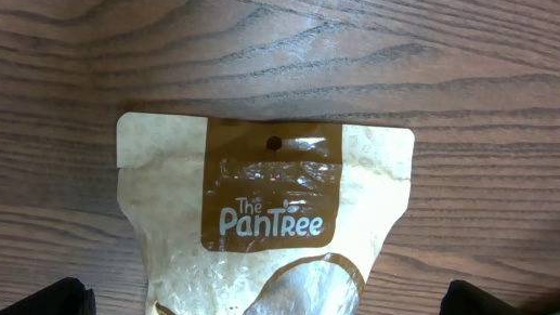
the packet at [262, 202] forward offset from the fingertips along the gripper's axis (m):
0.08
